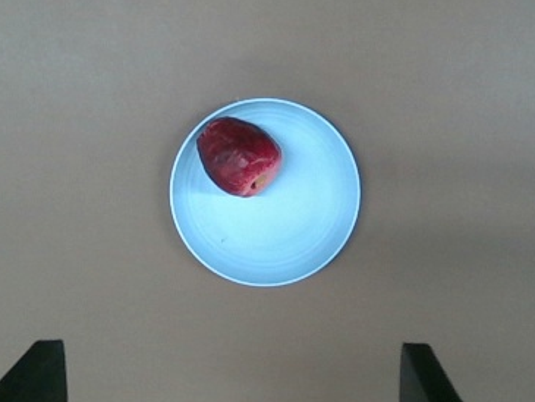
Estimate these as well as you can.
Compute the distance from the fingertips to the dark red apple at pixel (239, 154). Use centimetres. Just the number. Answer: 38.7
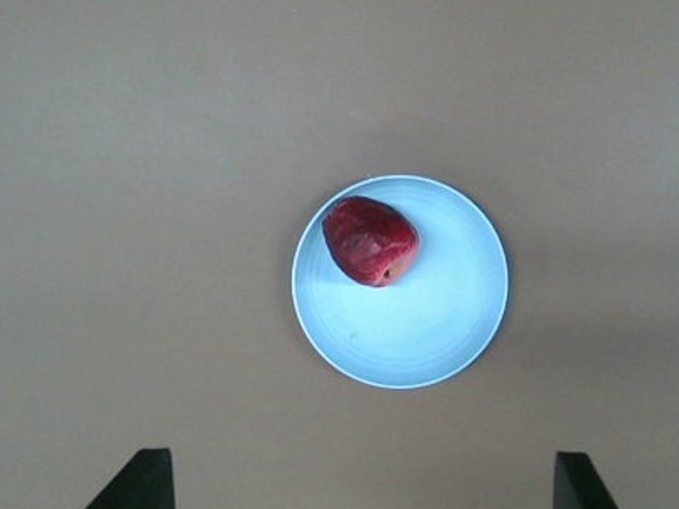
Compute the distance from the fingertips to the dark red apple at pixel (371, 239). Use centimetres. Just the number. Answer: 38.8
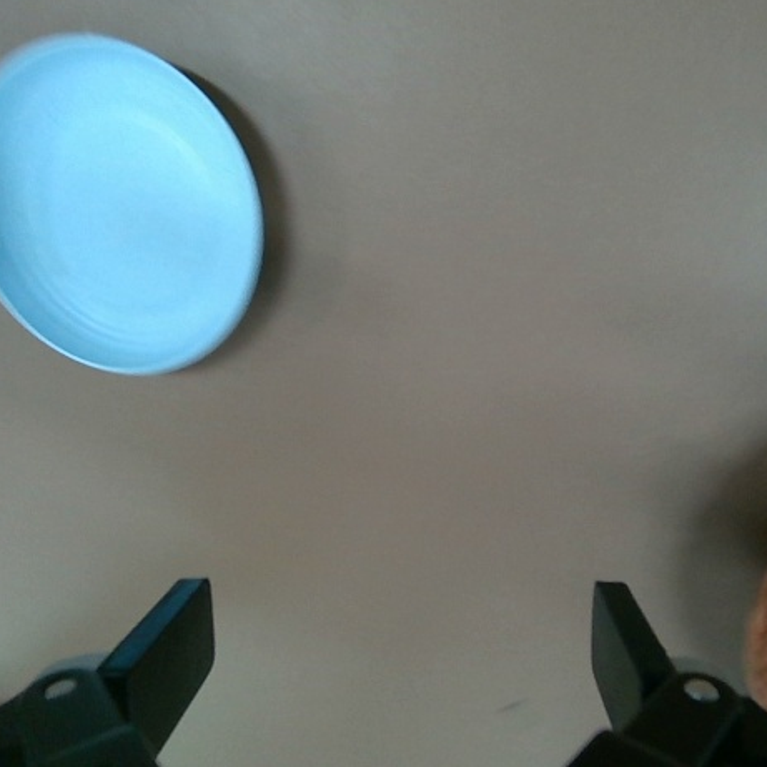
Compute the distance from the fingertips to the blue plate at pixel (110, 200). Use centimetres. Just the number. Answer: 36.0
